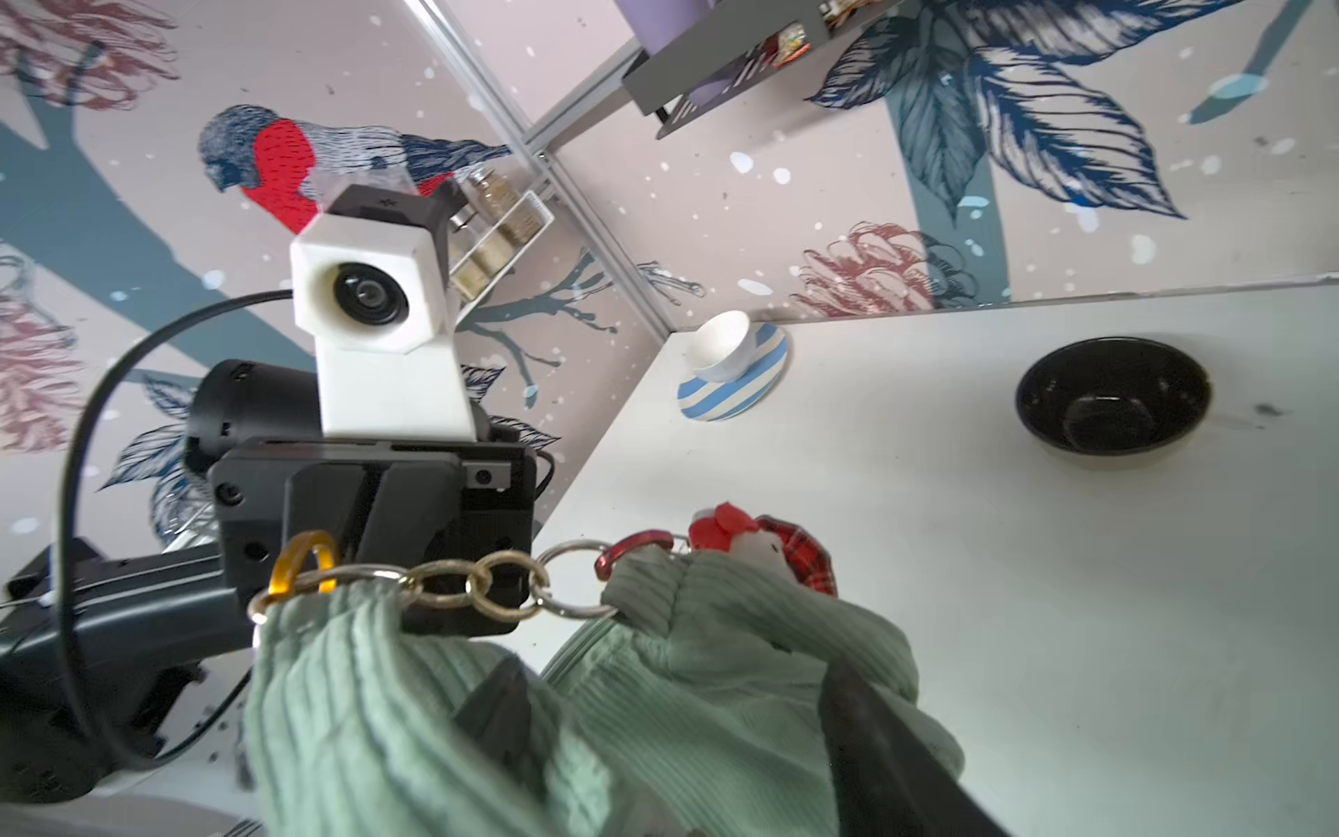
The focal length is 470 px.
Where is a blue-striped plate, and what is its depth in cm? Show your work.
Position in the image: (708, 402)
Edges: (687, 416), (788, 341)
Size in pixels = sqrt((788 - 687)^2 + (416 - 341)^2) = 126 px
True size: about 19.1 cm
Depth = focal length * true size / size in pixels = 470 * 19.1 / 126 = 71.2 cm
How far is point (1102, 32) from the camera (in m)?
0.388
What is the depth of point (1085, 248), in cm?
49.8
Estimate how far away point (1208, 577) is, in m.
0.317
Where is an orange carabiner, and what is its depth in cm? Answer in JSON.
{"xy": [309, 542], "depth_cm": 12.5}
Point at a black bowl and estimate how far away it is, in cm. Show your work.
Position in the image: (1113, 396)
Edges: (1113, 337), (1113, 455)
Size in pixels = 455 - 337 = 118 px
True size: about 9.2 cm
Depth = focal length * true size / size in pixels = 470 * 9.2 / 118 = 36.6 cm
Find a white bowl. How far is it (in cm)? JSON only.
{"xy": [732, 344], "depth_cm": 75.0}
